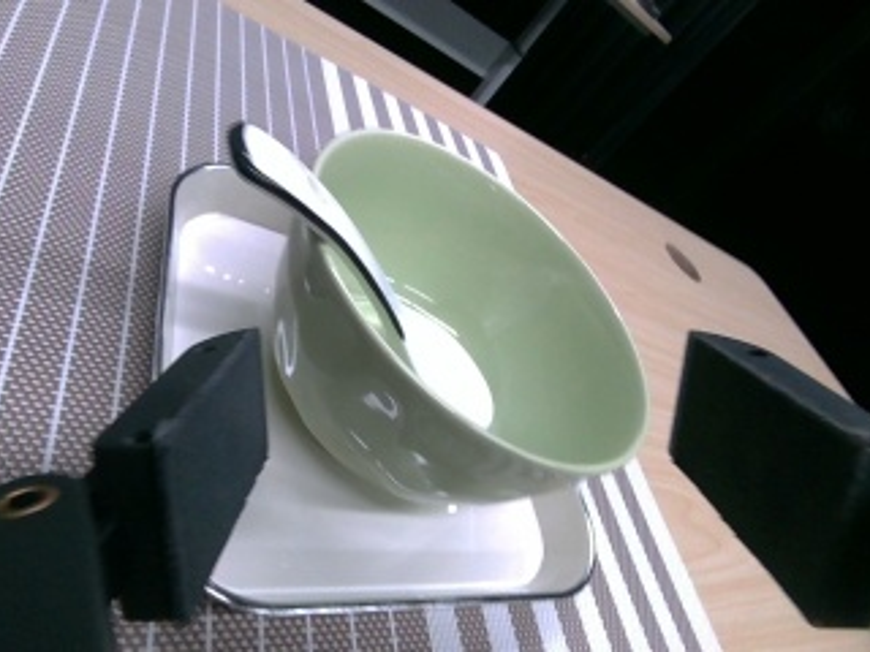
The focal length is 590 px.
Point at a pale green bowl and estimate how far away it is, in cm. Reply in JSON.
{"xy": [501, 340], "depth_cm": 22.6}
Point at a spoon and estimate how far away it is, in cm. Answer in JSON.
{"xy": [267, 164], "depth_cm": 11.4}
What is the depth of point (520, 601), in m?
0.195
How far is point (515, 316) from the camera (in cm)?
22.5
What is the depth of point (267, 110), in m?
0.287
